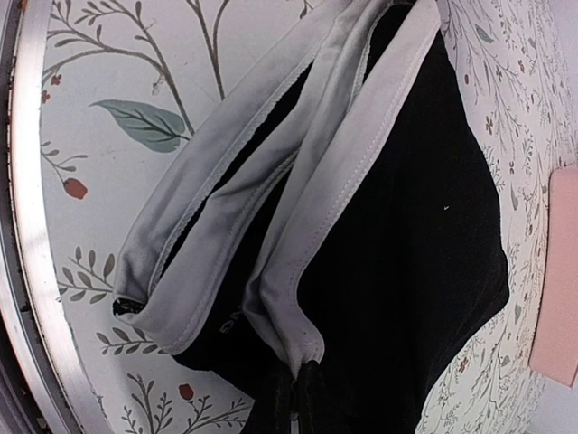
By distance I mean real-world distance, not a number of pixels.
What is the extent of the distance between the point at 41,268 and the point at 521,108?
0.367 m

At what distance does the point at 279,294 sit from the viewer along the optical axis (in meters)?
0.109

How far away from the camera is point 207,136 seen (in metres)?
0.102

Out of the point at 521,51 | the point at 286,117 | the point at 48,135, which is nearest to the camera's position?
the point at 48,135

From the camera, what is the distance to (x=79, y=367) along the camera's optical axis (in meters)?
0.085

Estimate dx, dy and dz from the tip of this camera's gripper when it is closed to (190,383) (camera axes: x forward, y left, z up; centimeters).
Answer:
(1.2, 4.1, -1.5)

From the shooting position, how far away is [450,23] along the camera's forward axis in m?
0.169

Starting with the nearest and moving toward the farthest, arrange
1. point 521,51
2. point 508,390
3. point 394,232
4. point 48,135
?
1. point 48,135
2. point 394,232
3. point 521,51
4. point 508,390

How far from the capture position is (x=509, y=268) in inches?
9.03

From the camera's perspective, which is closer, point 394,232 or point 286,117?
point 286,117

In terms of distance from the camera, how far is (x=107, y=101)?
3.37 inches

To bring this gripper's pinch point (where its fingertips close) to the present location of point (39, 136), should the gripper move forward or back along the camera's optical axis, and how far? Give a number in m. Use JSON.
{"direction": "back", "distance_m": 0.018}

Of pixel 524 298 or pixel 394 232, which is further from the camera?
pixel 524 298

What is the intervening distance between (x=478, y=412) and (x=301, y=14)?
39.0cm

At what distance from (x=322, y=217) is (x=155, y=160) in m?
0.062

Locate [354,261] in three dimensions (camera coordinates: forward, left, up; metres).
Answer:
(0.127, -0.027, -0.020)

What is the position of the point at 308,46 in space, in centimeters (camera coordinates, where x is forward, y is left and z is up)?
(11.7, -0.7, 7.1)

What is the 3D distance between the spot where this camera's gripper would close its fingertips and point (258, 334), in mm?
22

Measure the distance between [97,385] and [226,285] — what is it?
0.067 metres

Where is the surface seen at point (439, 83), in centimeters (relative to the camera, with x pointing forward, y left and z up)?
(14.7, -8.3, 7.3)

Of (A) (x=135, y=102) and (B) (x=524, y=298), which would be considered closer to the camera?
(A) (x=135, y=102)

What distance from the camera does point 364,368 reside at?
13.3cm

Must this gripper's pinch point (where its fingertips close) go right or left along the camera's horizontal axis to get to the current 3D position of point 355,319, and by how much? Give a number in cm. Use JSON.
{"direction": "right", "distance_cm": 2.7}

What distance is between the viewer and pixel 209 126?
10.2 centimetres

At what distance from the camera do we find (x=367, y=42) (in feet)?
0.391

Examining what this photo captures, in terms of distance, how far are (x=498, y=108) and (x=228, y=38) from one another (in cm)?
22.1
